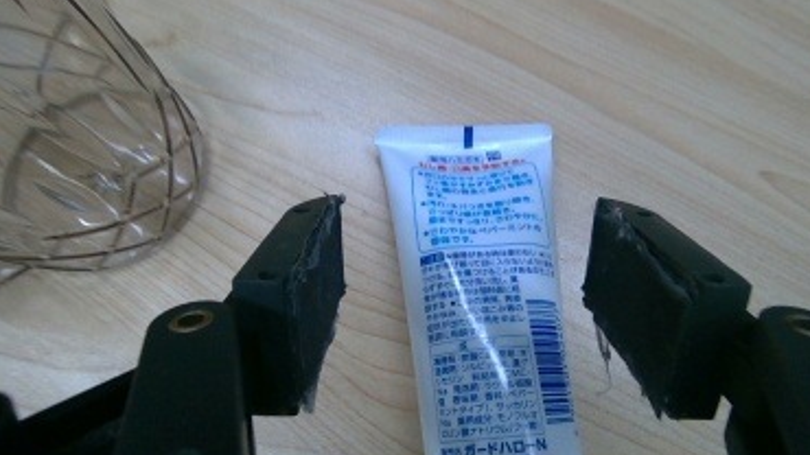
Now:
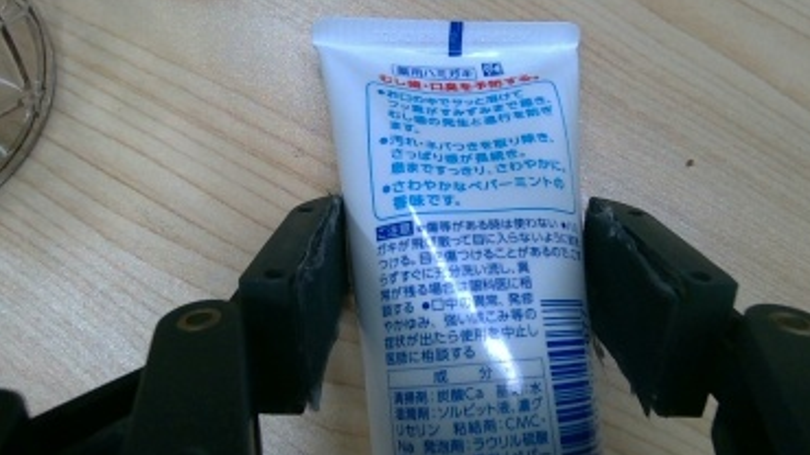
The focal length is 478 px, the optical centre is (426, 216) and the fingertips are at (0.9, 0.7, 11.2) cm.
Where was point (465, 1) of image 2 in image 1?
[475, 112]
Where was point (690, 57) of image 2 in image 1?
[633, 144]
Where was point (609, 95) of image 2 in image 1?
[577, 171]
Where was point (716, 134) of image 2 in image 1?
[656, 196]
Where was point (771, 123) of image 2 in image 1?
[695, 187]
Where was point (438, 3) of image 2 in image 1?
[457, 114]
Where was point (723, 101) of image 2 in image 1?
[659, 173]
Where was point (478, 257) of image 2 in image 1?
[484, 273]
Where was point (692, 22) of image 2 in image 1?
[633, 120]
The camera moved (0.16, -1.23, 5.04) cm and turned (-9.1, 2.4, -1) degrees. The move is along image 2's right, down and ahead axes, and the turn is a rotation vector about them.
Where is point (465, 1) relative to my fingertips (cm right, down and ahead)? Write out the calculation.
Match in image 1: (475, 112)
Lens distortion: small
Without the rotation = (475, 112) rotated by (9.1, -2.4, 1) degrees = (459, 30)
Parallax in y = 30 - 1 = 29 px
Pixels from centre = 30 - 216 = -186 px
Depth = (focal length · move down - pixels from centre · move ahead) / parallax = (478 · (-1.23) - (-186) · 5.04) / 29 = (-587.94 - (-937.44)) / 29 = 349.5 / 29 = 12.1 cm
Right of the camera = (x - centre x) · depth / focal length = (465 - 426) · 12.1 / 478 = 1.0 cm
Down from the camera = (y - centre y) · depth / focal length = (1 - 216) · 12.1 / 478 = -5.4 cm
Offset = (right, down, depth) - fingertips = (1.0, -5.4, 12.1) - (0.9, 0.7, 11.2) = (0.1, -6.1, 0.9) cm
Would closing now pinch that exact spot? no
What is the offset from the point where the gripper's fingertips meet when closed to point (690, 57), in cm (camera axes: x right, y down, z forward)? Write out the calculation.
Match in image 1: (633, 144)
Lens distortion: small
Without the rotation = (633, 144) rotated by (9.1, -2.4, 1) degrees = (619, 69)
Parallax in x = 619 - 690 = -71 px
Pixels from centre = 619 - 426 = 193 px
Depth = (focal length · move right - pixels from centre · move ahead) / parallax = (478 · 0.16 - 193 · 5.04) / (-71) = (76.48 - 972.72) / (-71) = -896.24 / (-71) = 12.6 cm
Right of the camera = (x - centre x) · depth / focal length = (690 - 426) · 12.6 / 478 = 7.0 cm
Down from the camera = (y - centre y) · depth / focal length = (57 - 216) · 12.6 / 478 = -4.2 cm
Offset = (right, down, depth) - fingertips = (7.0, -4.2, 12.6) - (0.9, 0.7, 11.2) = (6.1, -4.9, 1.4) cm
Would closing now pinch that exact spot? no
